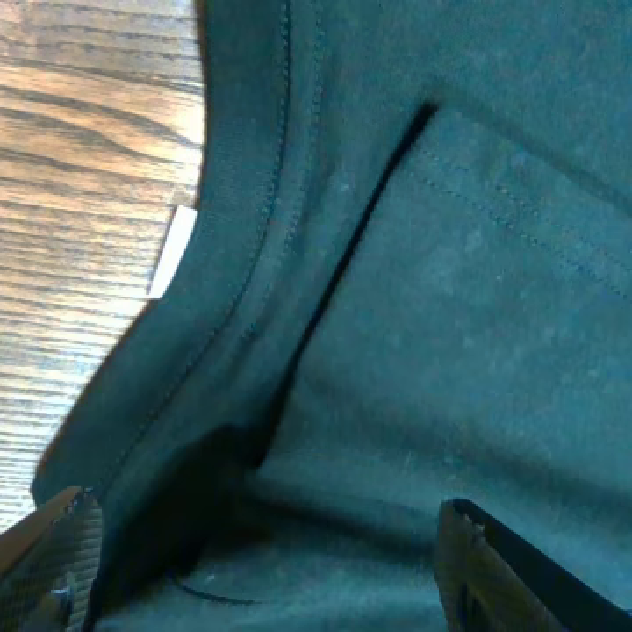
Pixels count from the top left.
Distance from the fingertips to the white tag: 8.4 cm.
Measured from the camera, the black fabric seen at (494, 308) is 16.7 cm away.
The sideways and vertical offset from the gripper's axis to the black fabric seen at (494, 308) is 6.6 cm right and 0.1 cm up.
